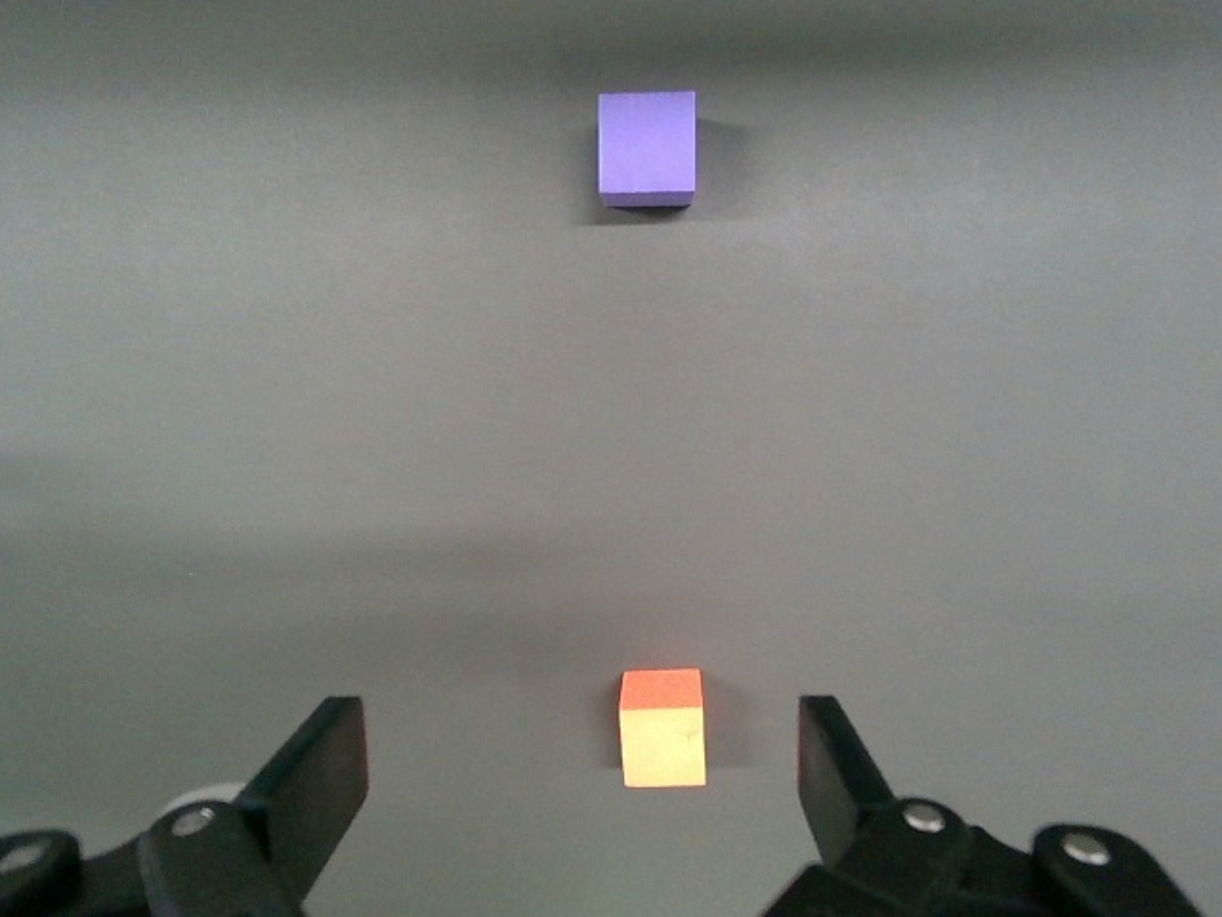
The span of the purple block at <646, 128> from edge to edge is 6.0cm.
